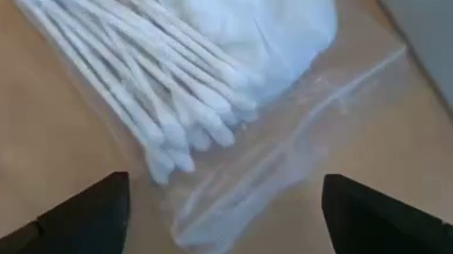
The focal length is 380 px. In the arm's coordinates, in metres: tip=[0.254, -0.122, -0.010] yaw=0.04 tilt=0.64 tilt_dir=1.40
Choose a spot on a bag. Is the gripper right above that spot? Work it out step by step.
Bag: at (197, 69)
Spot straight below the gripper: (228, 191)
Offset right in the picture: about -0.012 m
Offset up in the picture: about 0.034 m
Picture right, in the arm's axes = (cos(yaw), sin(yaw)) = (cos(0.04), sin(0.04)) = (0.999, 0.040)
Picture up, in the arm's axes = (-sin(yaw), cos(yaw)) = (-0.040, 0.999)
Move = offset right * picture right + offset up * picture up = -0.012 * (0.999, 0.040) + 0.034 * (-0.040, 0.999) = (-0.013, 0.033) m
Goal = tip + move = (0.254, -0.122) + (-0.013, 0.033) = (0.241, -0.089) m
Distance to move = sqrt((-0.013)^2 + 0.033^2) = 0.035 m
Lined up (within 0.02 m)? 0.035 >= 0.02, so no
